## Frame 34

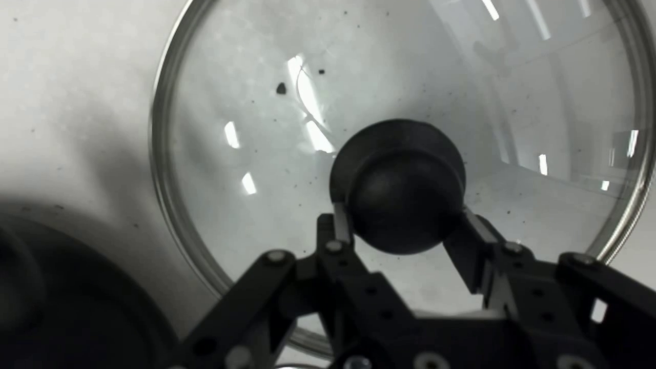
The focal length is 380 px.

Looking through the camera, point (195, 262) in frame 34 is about 221 millimeters away.
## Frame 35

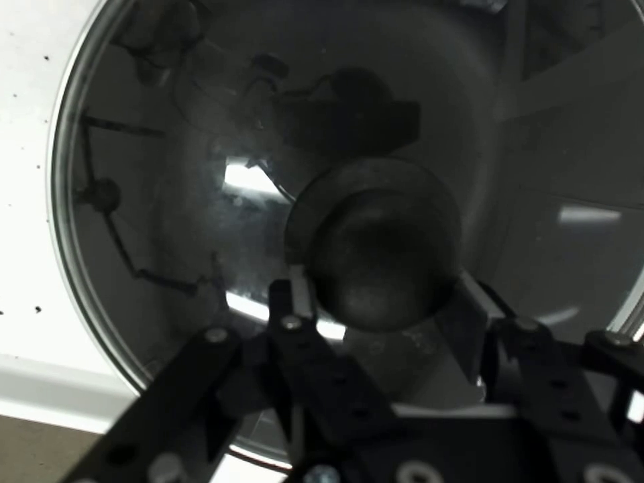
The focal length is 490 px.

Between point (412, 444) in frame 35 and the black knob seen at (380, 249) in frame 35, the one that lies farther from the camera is the black knob seen at (380, 249) in frame 35.
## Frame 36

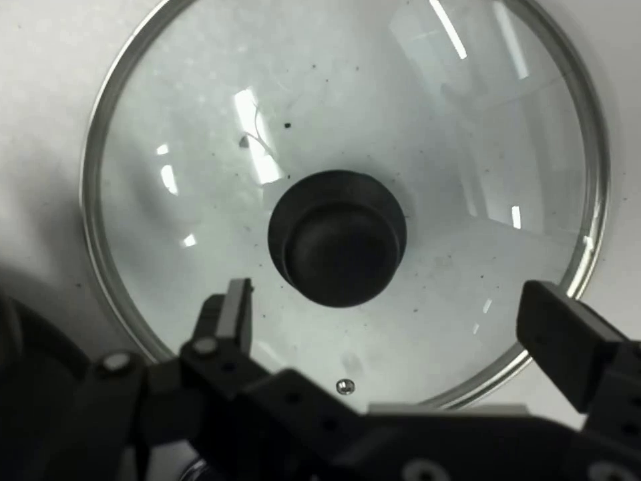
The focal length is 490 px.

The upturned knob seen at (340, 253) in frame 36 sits 199 millimeters from the camera.
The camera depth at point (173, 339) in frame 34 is 231 millimeters.
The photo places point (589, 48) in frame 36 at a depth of 225 millimeters.
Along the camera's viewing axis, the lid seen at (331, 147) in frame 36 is 237 millimeters out.
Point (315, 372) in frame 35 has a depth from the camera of 99 millimeters.
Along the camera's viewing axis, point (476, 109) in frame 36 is 232 millimeters out.
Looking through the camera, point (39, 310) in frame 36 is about 267 millimeters away.
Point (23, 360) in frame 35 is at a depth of 345 millimeters.
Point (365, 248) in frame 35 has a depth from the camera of 156 millimeters.
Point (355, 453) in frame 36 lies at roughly 77 millimeters from the camera.
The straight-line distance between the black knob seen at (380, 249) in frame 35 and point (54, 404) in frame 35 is 300 millimeters.
